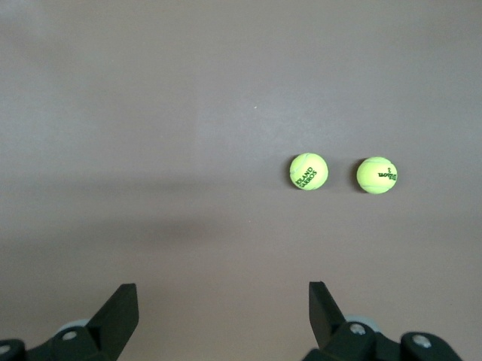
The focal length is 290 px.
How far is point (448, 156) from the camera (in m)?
0.575
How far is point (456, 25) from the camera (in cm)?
55.2
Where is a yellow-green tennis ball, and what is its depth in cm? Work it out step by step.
Pixel: (309, 169)
Edges: (290, 171), (327, 171)
Size in the image = 327 - 290 = 37 px
Real size ≈ 6.6 cm
Depth = focal length · real size / size in the image = 290 · 6.6 / 37 = 51.7 cm
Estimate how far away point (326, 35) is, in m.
0.543
